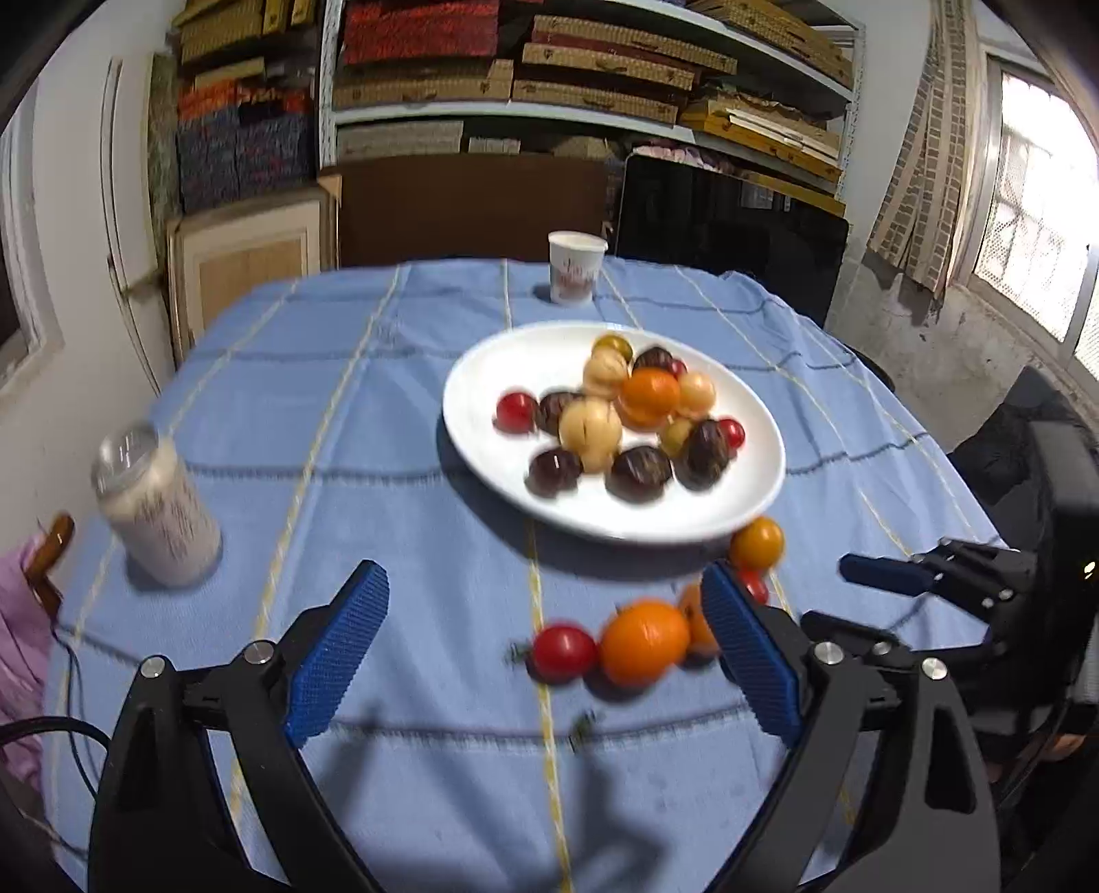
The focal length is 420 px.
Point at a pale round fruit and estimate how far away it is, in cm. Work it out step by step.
Position in the image: (591, 426)
Edges: (560, 420), (619, 449)
Apparent span = sqrt((619 - 560)^2 + (449 - 420)^2) = 66 px
Actual span: about 4.2 cm
Depth = focal length * actual span / apparent span = 420 * 4.2 / 66 = 26.7 cm
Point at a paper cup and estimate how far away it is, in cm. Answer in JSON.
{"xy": [576, 266], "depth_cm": 46.4}
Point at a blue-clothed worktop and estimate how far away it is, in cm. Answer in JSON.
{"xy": [344, 426], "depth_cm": 30.4}
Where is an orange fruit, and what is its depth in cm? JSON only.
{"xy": [643, 643], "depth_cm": 16.7}
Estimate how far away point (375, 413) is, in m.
0.318
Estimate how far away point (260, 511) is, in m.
0.236
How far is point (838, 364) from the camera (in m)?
0.483
